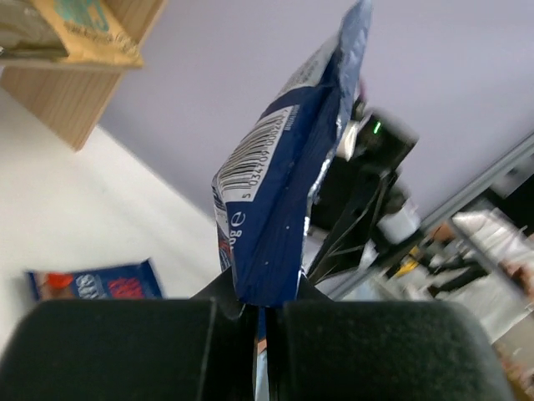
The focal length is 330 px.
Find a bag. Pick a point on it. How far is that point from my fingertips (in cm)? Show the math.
Where the fingertips would meet: at (264, 246), depth: about 14.9 cm
Bag: at (134, 281), depth: about 51.5 cm
Forward = object depth - fingertip depth = 51.5 - 14.9 = 36.6 cm
Right of the fingertips: about -21.1 cm
Down from the fingertips: about 10.5 cm
Total distance = sqrt(forward^2 + right^2 + down^2) = sqrt(36.6^2 + (-21.1)^2 + 10.5^2) = 43.5 cm
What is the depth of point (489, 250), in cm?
104.7
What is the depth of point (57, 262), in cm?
47.1
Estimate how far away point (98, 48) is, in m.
0.490
